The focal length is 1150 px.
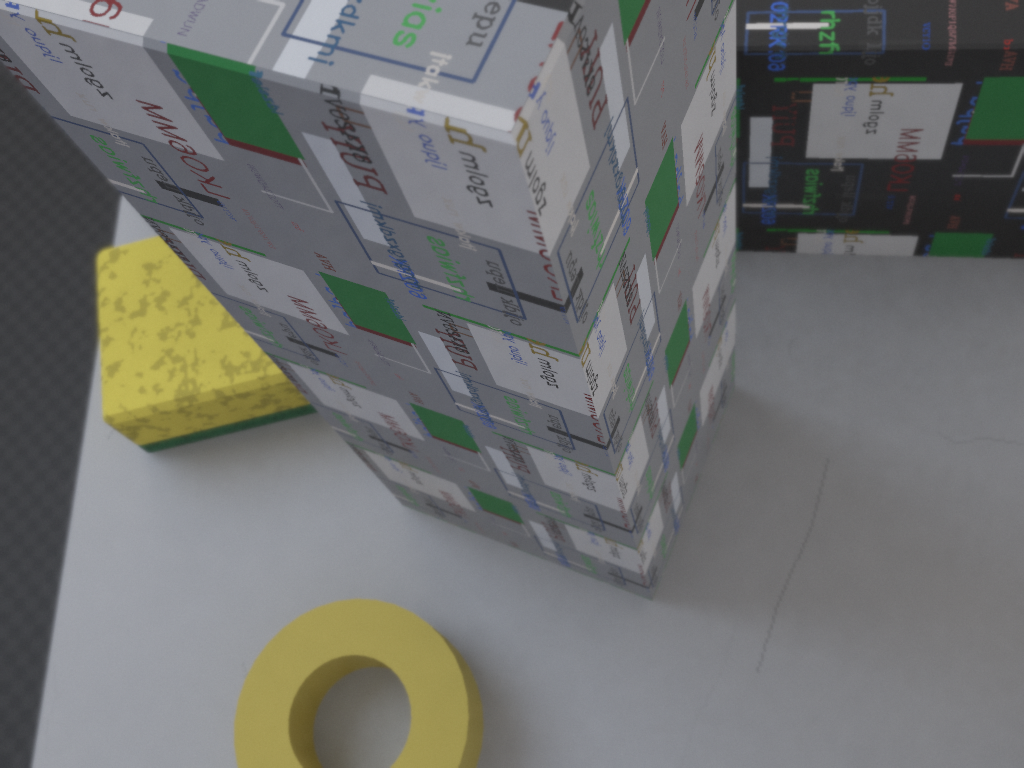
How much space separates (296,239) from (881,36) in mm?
152

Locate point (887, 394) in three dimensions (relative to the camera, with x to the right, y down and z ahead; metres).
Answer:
(0.103, 0.003, 0.315)

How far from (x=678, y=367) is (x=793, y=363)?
0.10 meters

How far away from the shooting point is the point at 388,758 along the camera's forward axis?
30.1 cm

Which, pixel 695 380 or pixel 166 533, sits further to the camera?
pixel 166 533

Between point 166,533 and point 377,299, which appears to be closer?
point 377,299

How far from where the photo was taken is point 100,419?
35.6 cm

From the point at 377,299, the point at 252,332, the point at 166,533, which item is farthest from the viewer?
the point at 166,533

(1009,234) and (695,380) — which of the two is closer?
(695,380)

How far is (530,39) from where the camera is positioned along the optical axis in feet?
0.38

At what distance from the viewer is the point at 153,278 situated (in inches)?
13.37

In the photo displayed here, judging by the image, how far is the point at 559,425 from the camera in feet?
0.64

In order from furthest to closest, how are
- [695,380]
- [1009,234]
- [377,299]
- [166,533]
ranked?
[166,533]
[1009,234]
[695,380]
[377,299]

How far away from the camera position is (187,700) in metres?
0.32

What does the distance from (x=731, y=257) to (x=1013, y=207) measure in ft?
0.32

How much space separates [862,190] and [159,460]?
21.7cm

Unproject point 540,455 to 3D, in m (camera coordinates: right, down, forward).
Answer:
(0.005, 0.013, 0.216)

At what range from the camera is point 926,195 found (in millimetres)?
299

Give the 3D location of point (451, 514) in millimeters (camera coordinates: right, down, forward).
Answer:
(-16, 35, 309)

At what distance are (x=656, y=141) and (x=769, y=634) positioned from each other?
0.17 metres

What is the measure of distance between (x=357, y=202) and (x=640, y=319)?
0.203 feet

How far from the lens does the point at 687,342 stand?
0.23 meters

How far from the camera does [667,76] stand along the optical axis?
0.16 m
